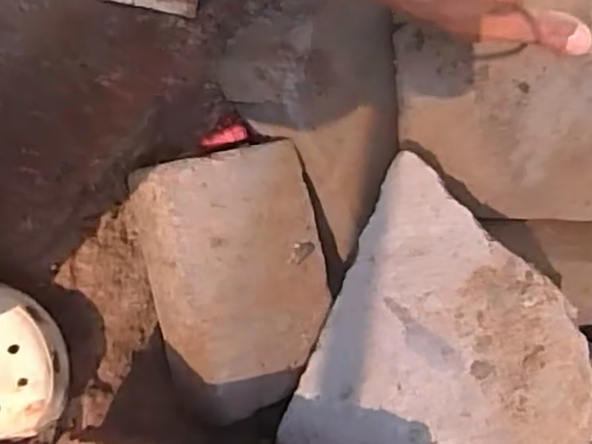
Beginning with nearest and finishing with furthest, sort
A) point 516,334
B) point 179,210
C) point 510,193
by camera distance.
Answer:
point 516,334
point 179,210
point 510,193

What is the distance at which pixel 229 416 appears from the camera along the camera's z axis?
54.6 centimetres

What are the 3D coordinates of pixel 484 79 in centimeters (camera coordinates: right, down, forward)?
(14.9, -11.3, 53.7)

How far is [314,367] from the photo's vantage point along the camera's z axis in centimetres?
52.8

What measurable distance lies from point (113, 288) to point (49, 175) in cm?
10.2

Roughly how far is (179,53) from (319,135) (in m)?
0.132

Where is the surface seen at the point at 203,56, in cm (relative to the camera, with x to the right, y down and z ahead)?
(-7.5, -13.5, 56.9)

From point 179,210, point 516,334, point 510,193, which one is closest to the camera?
point 516,334

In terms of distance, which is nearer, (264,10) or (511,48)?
(511,48)

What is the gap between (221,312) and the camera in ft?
1.747

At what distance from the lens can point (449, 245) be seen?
0.504m

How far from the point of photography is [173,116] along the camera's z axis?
0.572 metres

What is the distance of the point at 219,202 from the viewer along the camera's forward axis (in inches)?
20.94

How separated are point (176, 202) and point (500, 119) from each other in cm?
25.9

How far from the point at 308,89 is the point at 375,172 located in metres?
0.103

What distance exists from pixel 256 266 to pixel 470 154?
19.5 centimetres

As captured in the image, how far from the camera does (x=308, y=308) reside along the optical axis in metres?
0.566

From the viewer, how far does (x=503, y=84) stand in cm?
53.3

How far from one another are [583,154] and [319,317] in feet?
0.815

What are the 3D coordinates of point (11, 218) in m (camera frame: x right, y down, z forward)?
(-0.217, -0.004, 0.558)

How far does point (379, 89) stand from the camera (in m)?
0.598

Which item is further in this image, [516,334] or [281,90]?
[281,90]
